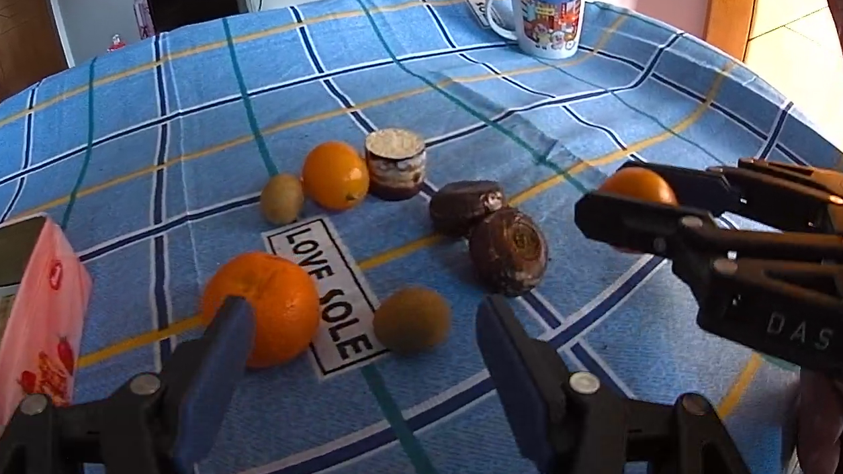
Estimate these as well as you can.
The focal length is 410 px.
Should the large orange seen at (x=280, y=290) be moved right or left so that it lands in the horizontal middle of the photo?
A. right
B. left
A.
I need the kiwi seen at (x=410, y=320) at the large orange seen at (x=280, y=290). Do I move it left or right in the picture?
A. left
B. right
A.
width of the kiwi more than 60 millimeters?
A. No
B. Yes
A.
